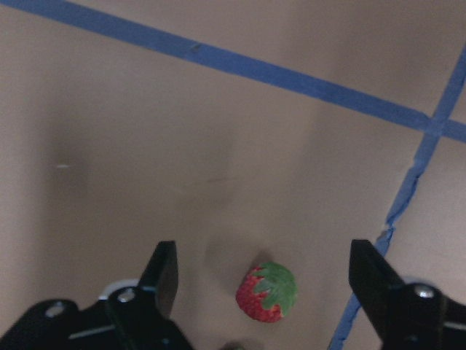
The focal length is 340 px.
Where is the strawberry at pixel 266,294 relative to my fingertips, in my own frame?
Should be 0.3 centimetres to the right, 3.2 centimetres down and 2.0 centimetres forward.
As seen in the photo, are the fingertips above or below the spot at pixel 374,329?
In the photo, the fingertips are above the spot at pixel 374,329.
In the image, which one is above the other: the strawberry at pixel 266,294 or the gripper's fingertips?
The gripper's fingertips appear above the strawberry at pixel 266,294 in the image.
